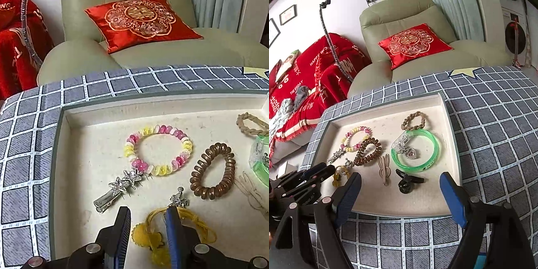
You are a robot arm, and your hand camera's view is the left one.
Looking through the camera, the green armchair near (146, 44) is about 683 millimetres away.
Seen from the camera, the star clip near (116, 188) lies at a depth of 157 millimetres.
The 3D distance between the point at (86, 129) and the cream tray near (91, 119) comes to 13 millimetres.
In camera coordinates, the cream tray near (91, 119) has a depth of 222 millimetres.
The scene depth at the point at (143, 8) is 745 millimetres.
The actual distance between the silver pendant near (179, 199) and the green armchair near (146, 44) is close to 668 millimetres.
From the viewpoint of this photo, the silver pendant near (179, 199) is 152 millimetres away.
Seen from the camera, the point at (48, 56) lies further off than the point at (81, 236) by about 452 millimetres.
